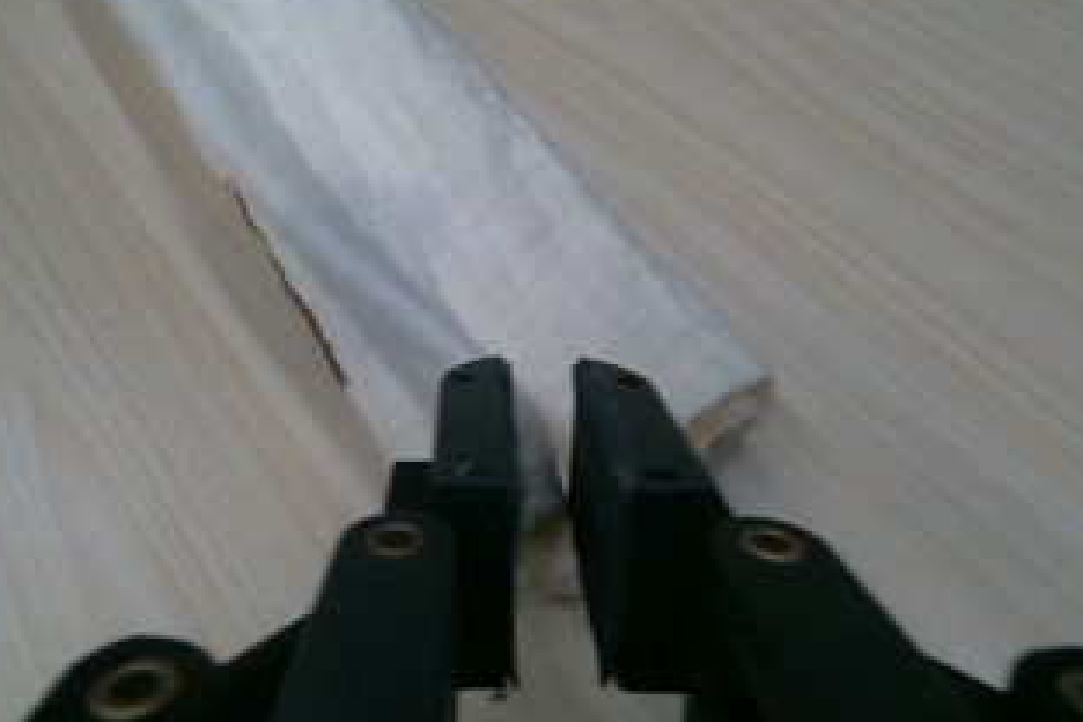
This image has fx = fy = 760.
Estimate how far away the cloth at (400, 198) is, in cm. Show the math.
Actual size: about 6.0 cm
Opposite edges: (299, 295), (505, 99)
Size in pixels = sqrt((505 - 299)^2 + (295 - 99)^2) = 284 px
Distance from the camera = focal length * actual size / size in pixels = 760 * 6.0 / 284 = 16.1 cm
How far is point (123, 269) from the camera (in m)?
0.17
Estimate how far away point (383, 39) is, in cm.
17.6
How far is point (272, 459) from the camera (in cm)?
14.9
